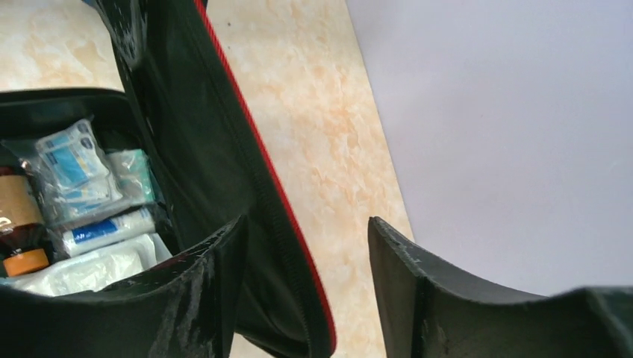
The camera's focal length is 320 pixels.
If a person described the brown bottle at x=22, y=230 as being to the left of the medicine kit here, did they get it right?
Yes
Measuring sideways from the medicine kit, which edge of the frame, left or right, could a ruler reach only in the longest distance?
Right
